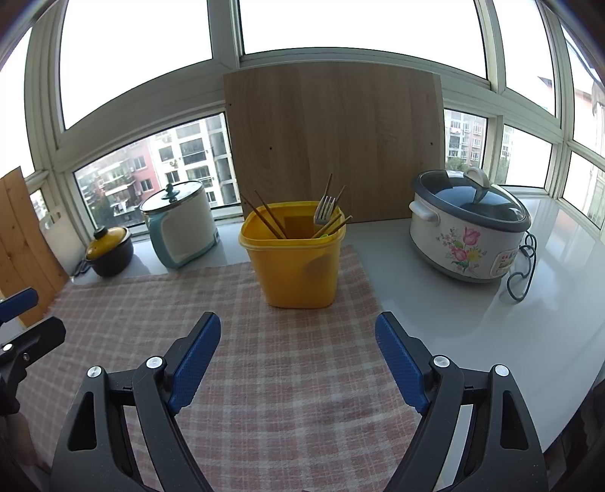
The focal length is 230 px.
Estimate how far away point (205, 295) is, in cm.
42.1
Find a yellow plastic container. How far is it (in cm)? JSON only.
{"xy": [297, 272], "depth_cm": 31.7}
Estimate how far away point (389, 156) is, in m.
0.508
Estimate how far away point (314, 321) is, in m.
0.355
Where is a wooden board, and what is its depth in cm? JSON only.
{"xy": [368, 123], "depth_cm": 47.1}
